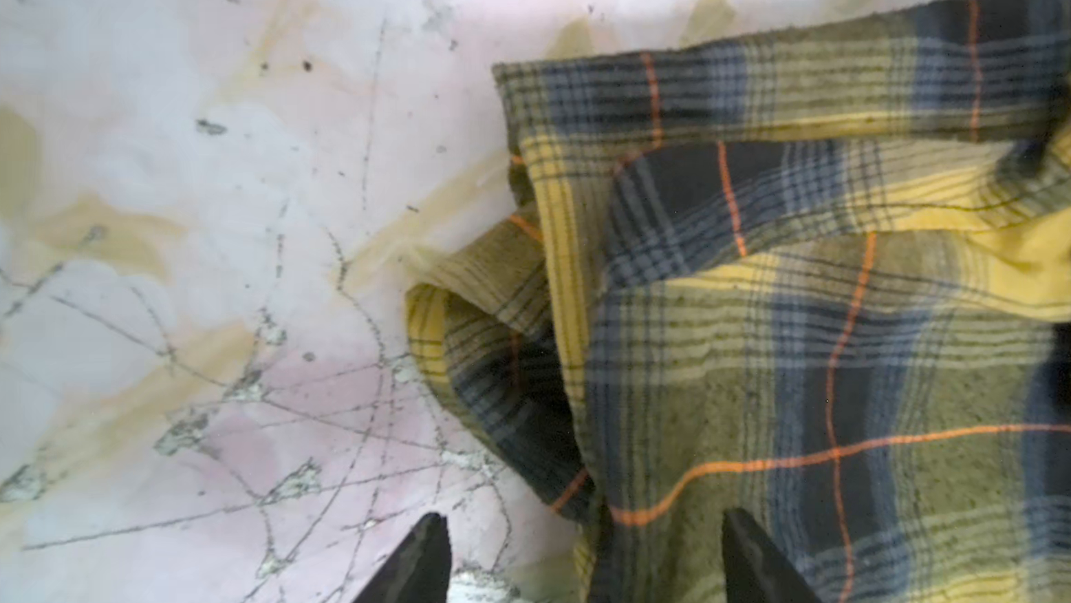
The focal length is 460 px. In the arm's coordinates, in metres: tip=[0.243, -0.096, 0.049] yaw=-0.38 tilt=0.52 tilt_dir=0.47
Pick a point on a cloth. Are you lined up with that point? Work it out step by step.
Cloth: pixel (853, 289)
Spot straight below the gripper: (561, 492)
Gap right in the picture: about 0.077 m
Gap up in the picture: about 0.045 m
Picture right, in the arm's axes = (cos(yaw), sin(yaw)) = (cos(-0.38), sin(-0.38)) = (0.929, -0.371)
Picture up, in the arm's axes = (-sin(yaw), cos(yaw)) = (0.371, 0.929)
Move = gap right * picture right + gap up * picture up = 0.077 * (0.929, -0.371) + 0.045 * (0.371, 0.929) = (0.088, 0.013) m
Target = tip + move = (0.243, -0.096) + (0.088, 0.013) = (0.331, -0.083) m
Distance to move = sqrt(0.088^2 + 0.013^2) = 0.089 m
Lined up (within 0.02 m)? 0.089 >= 0.02, so no
